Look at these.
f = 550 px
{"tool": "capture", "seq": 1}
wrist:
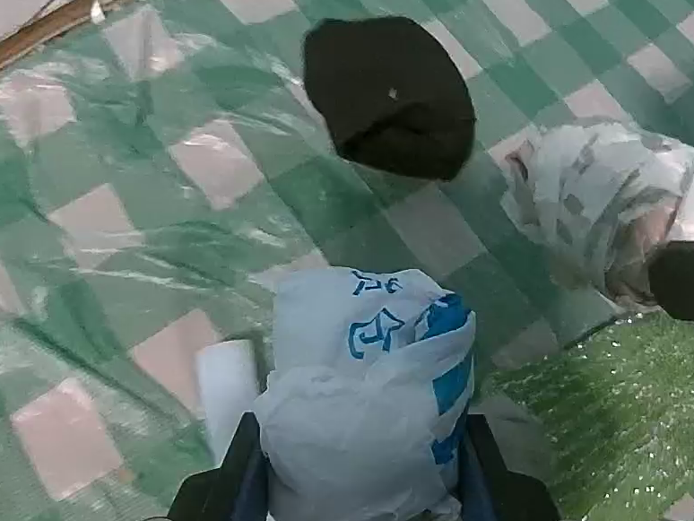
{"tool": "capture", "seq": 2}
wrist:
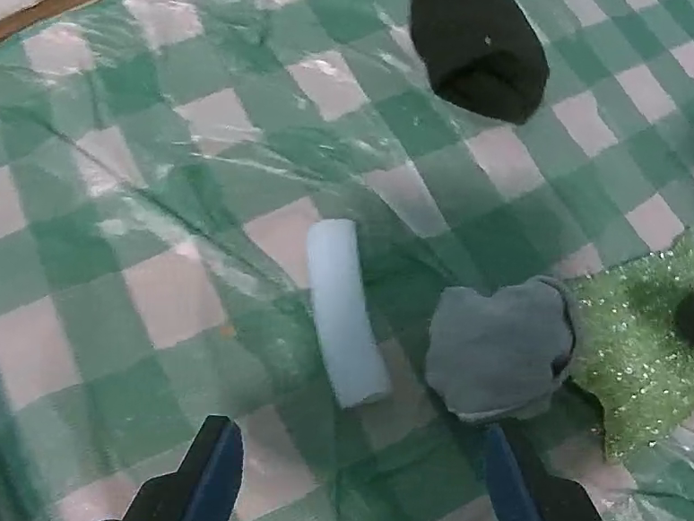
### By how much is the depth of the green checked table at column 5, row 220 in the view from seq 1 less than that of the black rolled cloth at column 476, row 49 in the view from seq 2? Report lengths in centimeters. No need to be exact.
3 cm

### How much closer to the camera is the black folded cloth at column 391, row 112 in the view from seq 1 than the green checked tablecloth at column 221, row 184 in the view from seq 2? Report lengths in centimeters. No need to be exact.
4 cm

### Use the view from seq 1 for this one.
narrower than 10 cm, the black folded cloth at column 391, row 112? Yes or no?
Yes

